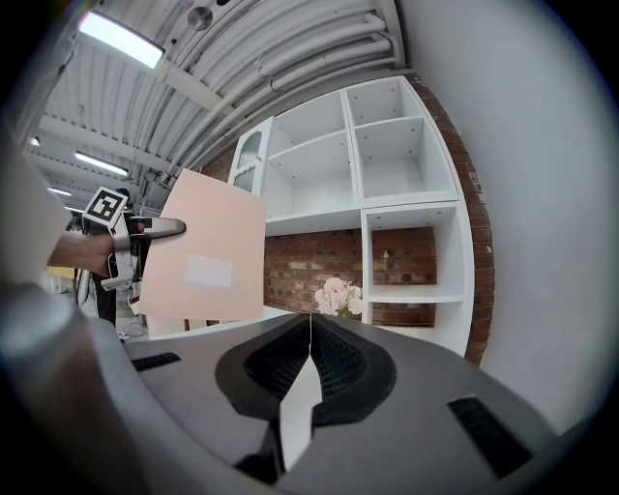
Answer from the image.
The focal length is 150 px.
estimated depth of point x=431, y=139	33 centimetres
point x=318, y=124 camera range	71 centimetres
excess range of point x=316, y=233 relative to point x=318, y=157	19 centimetres
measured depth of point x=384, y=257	63 centimetres
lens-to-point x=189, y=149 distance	151 centimetres
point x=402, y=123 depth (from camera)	38 centimetres
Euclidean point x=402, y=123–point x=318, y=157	37 centimetres
